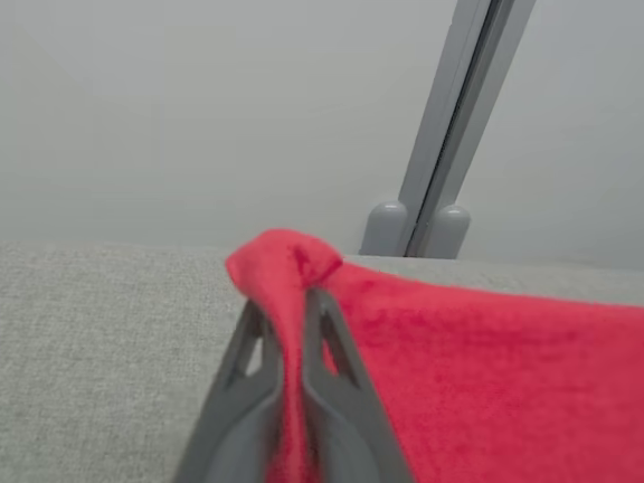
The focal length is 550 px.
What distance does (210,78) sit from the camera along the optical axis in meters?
0.474

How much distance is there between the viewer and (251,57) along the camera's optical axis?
0.465 metres

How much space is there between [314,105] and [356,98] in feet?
0.123

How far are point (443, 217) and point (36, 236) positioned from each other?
1.402ft

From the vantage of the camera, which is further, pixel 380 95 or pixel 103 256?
pixel 380 95

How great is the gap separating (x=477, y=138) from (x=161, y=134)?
0.301 meters

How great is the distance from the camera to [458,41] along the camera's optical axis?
474 millimetres

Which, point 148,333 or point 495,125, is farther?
point 495,125

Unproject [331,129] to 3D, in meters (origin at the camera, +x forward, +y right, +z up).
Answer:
(0.510, 0.008, 0.104)

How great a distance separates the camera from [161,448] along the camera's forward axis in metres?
0.176

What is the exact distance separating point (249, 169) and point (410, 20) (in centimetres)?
19.5

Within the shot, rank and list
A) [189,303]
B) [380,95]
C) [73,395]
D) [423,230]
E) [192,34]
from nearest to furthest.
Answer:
1. [73,395]
2. [189,303]
3. [192,34]
4. [380,95]
5. [423,230]

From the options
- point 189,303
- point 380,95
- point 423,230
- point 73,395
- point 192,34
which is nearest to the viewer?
point 73,395

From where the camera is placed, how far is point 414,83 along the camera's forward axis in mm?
492

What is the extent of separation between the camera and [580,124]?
532 mm

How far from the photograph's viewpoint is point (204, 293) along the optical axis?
249mm

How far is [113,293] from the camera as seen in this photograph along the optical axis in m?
0.239

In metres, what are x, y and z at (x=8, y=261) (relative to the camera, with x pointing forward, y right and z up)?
(0.247, -0.147, -0.009)

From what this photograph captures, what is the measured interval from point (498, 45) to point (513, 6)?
0.033 meters

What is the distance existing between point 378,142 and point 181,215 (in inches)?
8.27

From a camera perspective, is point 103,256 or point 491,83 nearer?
point 103,256

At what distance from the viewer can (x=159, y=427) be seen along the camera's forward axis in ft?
0.598

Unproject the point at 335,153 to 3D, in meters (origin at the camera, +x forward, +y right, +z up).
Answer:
(0.525, 0.013, 0.084)
